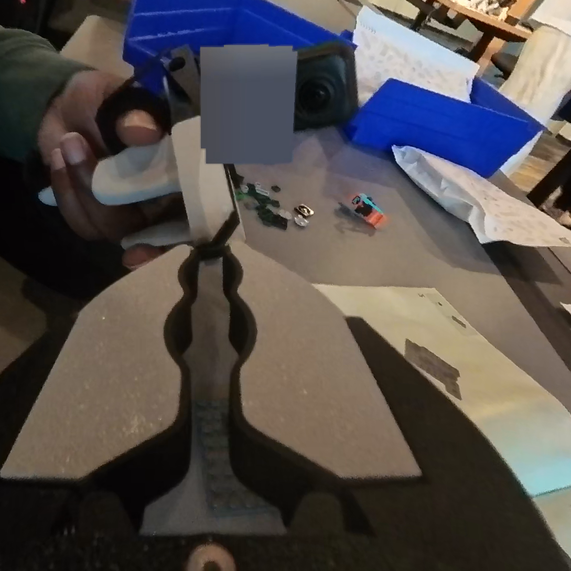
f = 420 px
### does the camera sit more than 10 centimetres from the point at [118, 419]
no

### Looking at this photo, what's the depth of the point at [265, 3], in cm?
67.3 centimetres

### Which is further into the scene, the point at [370, 366] or the point at [239, 20]?
the point at [239, 20]

### What's nearer the camera in this picture, the point at [367, 131] or the point at [250, 292]?
the point at [250, 292]

### Find the depth of the point at [235, 303]. Measure in cm.
10.1 centimetres

### Based on this photo, what's the distance between the point at [250, 292] and the point at [265, 3], in cm?
72.9 centimetres

